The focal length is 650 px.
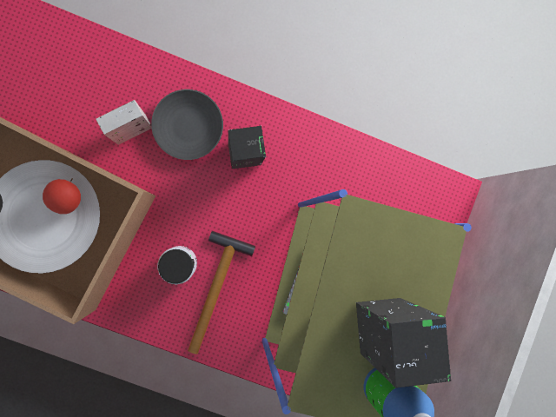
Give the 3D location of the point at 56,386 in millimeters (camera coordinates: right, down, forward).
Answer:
(-648, 520, 1916)

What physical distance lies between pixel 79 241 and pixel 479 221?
91.0 cm

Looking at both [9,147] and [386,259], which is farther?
[9,147]

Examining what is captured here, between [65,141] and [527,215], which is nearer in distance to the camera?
[527,215]

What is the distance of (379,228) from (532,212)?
0.45 m

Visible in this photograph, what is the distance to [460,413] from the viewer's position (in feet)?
4.09

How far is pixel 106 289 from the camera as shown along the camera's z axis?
1.53 meters

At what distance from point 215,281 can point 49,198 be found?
0.42 metres

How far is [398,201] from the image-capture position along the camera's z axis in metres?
1.59

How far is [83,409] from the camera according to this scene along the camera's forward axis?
1813 mm

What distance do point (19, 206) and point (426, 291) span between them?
0.88m

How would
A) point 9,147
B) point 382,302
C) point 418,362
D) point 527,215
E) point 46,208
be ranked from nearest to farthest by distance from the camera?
point 418,362, point 382,302, point 527,215, point 46,208, point 9,147

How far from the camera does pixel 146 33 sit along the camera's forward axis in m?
2.26

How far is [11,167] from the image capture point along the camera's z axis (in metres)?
1.52

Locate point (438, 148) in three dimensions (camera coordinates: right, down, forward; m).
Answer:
(0.582, -0.219, 2.328)

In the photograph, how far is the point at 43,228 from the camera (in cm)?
137.7

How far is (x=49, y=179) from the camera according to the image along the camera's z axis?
138.8cm
